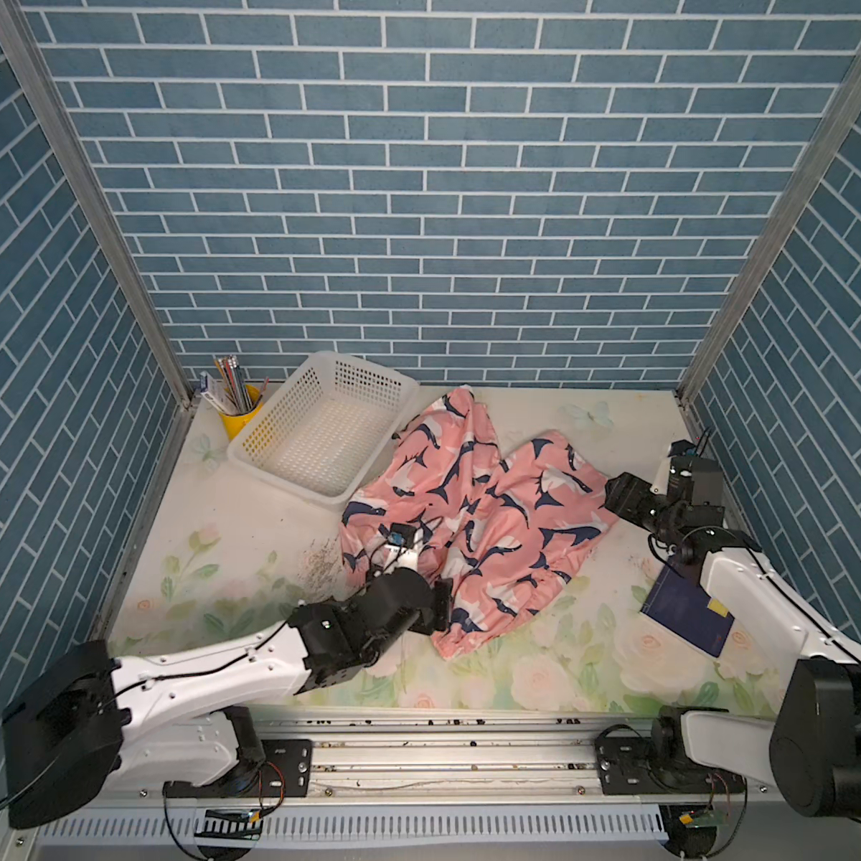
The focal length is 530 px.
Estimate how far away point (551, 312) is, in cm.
110.0
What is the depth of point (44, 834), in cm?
70.5
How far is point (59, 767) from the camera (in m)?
0.401
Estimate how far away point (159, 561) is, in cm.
96.5
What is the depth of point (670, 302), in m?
1.089
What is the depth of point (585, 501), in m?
1.023
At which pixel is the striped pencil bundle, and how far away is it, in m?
(241, 398), 1.069 m
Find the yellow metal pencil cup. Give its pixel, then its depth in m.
(232, 423), 1.054 m
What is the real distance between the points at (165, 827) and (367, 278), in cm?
93.2
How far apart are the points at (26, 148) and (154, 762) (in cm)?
82.9
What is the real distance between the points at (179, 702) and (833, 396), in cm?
99.2
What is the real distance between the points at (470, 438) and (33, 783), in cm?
80.6
